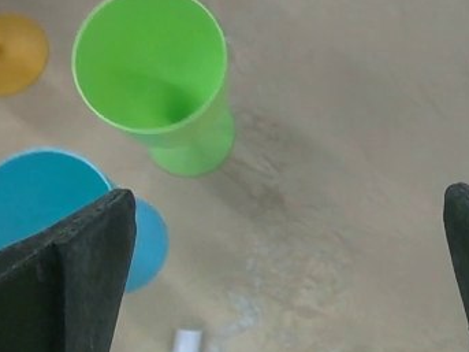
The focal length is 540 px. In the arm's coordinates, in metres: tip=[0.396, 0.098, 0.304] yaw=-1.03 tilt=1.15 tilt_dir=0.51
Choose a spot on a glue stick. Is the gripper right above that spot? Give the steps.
Glue stick: at (186, 347)
Going straight down, the gripper lands at: (266, 249)
Error right in the picture ≈ -0.059 m
Error up in the picture ≈ -0.072 m
Picture right, in the arm's axes = (cos(yaw), sin(yaw)) = (cos(-1.03), sin(-1.03)) = (0.515, -0.857)
Picture up, in the arm's axes = (-sin(yaw), cos(yaw)) = (0.857, 0.515)
Move = error right × picture right + error up × picture up = -0.059 × (0.515, -0.857) + (-0.072) × (0.857, 0.515) = (-0.092, 0.013) m
Target = tip + move = (0.396, 0.098) + (-0.092, 0.013) = (0.304, 0.111) m
Length of the move = √((-0.092)² + 0.013²) = 0.093 m
Lined up (within 0.02 m)? 0.093 ≥ 0.02, so no
